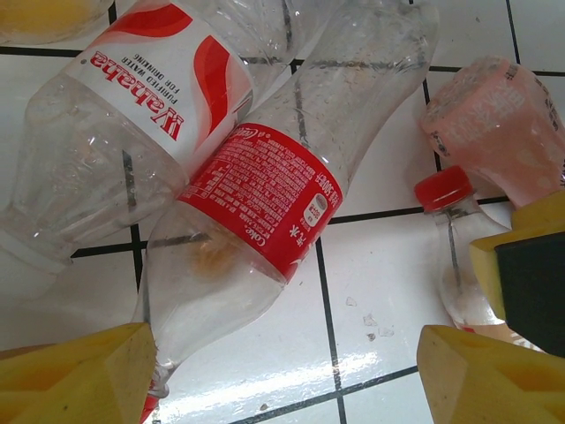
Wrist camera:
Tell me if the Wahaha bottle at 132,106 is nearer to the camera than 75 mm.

No

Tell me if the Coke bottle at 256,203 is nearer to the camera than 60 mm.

No

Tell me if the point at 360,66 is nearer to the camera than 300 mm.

Yes

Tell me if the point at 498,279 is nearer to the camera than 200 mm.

Yes

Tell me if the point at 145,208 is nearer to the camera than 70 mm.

No

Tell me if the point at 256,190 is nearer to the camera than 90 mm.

No

